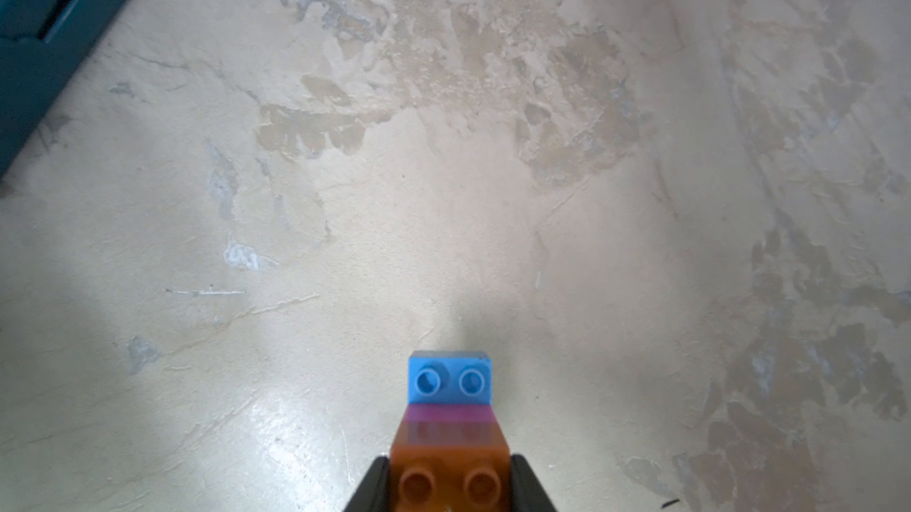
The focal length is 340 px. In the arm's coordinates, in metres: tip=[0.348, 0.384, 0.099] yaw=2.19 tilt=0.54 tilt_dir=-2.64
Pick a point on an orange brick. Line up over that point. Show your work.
Orange brick: pixel (450, 448)
Spot straight below the gripper: (452, 480)
Gap right in the image ≈ -0.001 m
Gap up in the image ≈ 0.012 m
Image right, in the arm's axes = (cos(yaw), sin(yaw)) = (cos(2.19), sin(2.19)) = (-0.580, 0.814)
Image up, in the arm's axes = (-sin(yaw), cos(yaw)) = (-0.814, -0.580)
Move = gap right × image right + gap up × image up = -0.001 × (-0.580, 0.814) + 0.012 × (-0.814, -0.580) = (-0.009, -0.008) m
Target = tip + move = (0.348, 0.384) + (-0.009, -0.008) = (0.339, 0.376) m
Distance to move = √((-0.009)² + (-0.008)²) = 0.012 m
Lined up already (within 0.02 m)? 0.012 < 0.02, so yes
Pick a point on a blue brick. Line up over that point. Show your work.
Blue brick: pixel (450, 377)
Spot straight below the gripper: (452, 480)
Gap right in the image ≈ 0.002 m
Gap up in the image ≈ 0.022 m
Image right, in the arm's axes = (cos(yaw), sin(yaw)) = (cos(2.19), sin(2.19)) = (-0.580, 0.814)
Image up, in the arm's axes = (-sin(yaw), cos(yaw)) = (-0.814, -0.580)
Move = gap right × image right + gap up × image up = 0.002 × (-0.580, 0.814) + 0.022 × (-0.814, -0.580) = (-0.019, -0.011) m
Target = tip + move = (0.348, 0.384) + (-0.019, -0.011) = (0.329, 0.373) m
Distance to move = √((-0.019)² + (-0.011)²) = 0.022 m
Lined up already (within 0.02 m)? 0.022 ≥ 0.02, so no
